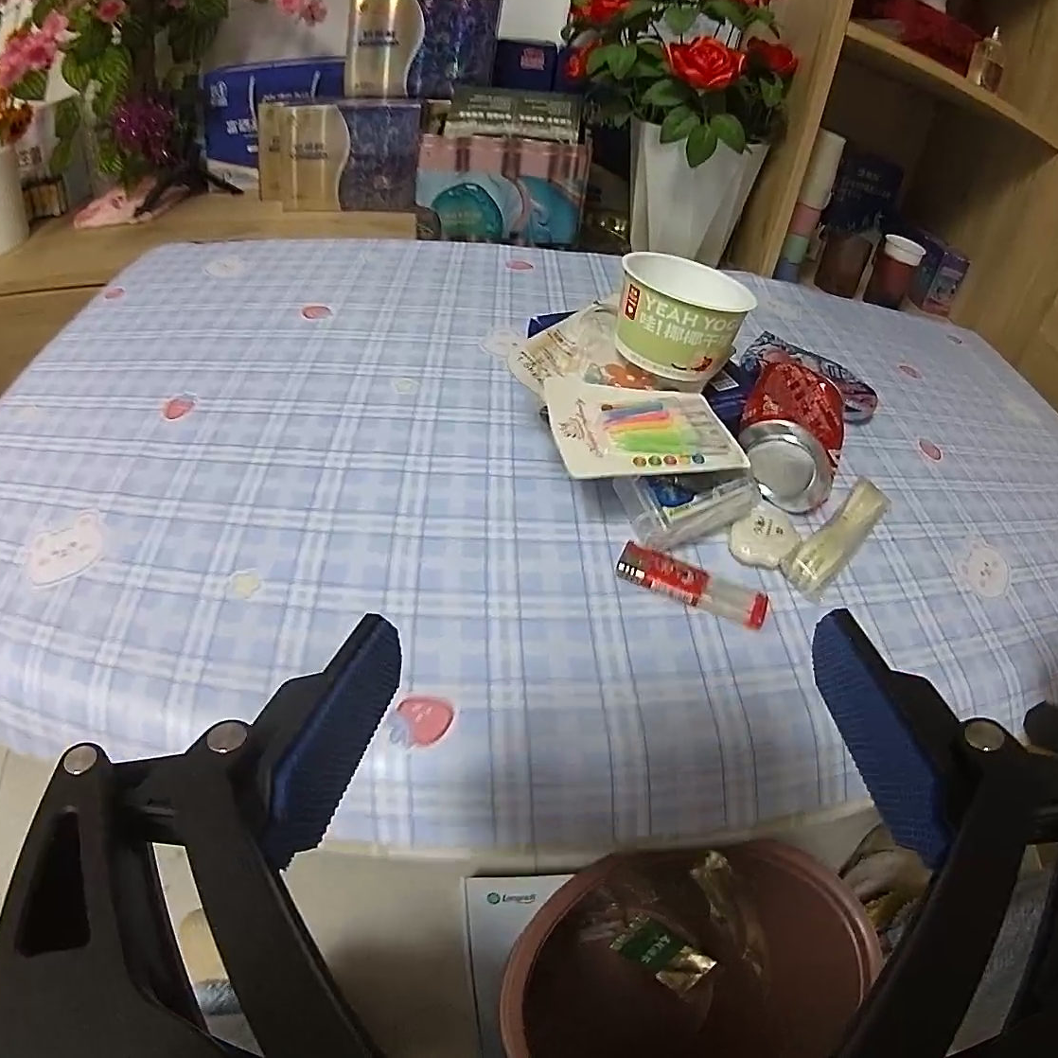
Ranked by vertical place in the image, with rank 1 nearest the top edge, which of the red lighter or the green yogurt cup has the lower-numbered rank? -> The green yogurt cup
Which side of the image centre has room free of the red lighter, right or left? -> Left
